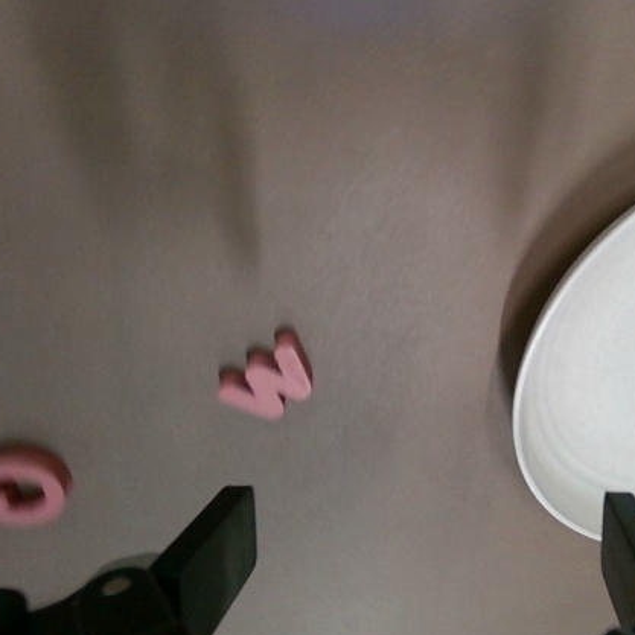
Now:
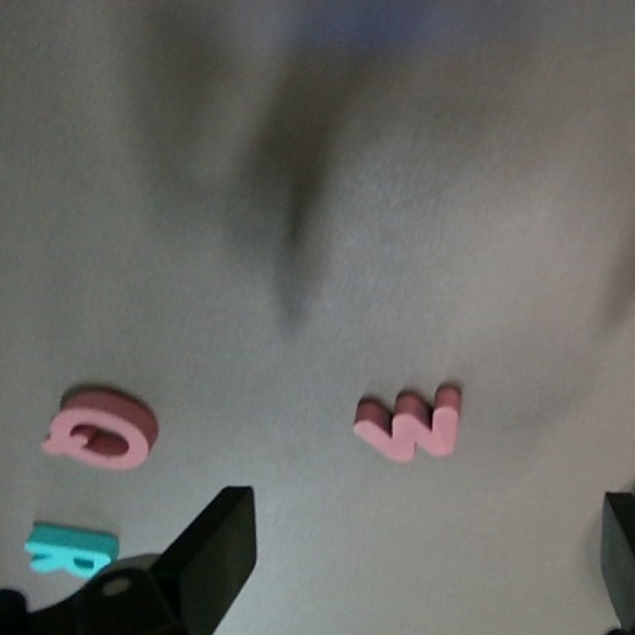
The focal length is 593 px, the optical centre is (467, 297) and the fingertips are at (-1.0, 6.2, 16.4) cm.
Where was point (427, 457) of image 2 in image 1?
[293, 403]
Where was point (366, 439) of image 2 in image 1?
[235, 404]
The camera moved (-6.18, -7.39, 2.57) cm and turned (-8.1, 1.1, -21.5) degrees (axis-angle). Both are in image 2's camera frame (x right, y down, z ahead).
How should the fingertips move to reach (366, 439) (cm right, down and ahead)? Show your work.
Match in image 1: (235, 404)
Lens distortion: small
Corrected for the turn = (235, 404) rotated by (8.1, -1.1, 21.5) degrees = (216, 227)
Disparity in y = 227 - 439 = -212 px
Pixels from centre = 227 - 297 = -70 px
Depth = (focal length × move down - pixels from centre × move ahead) / disparity = (593 × (-7.39) - (-70) × 2.57) / (-212) = (-4382.27 - (-179.9)) / (-212) = -4202.37 / (-212) = 19.8 cm
Right of the camera = (x - centre x) × depth / focal length = (366 - 467) × 19.8 / 593 = -3.4 cm
Down from the camera = (y - centre y) × depth / focal length = (439 - 297) × 19.8 / 593 = 4.7 cm
From the fingertips = (right, down, depth) - fingertips = (-3.4, 4.7, 19.8) - (-1.0, 6.2, 16.4) = (-2.4, -1.5, 3.4) cm
Between the fingers? no
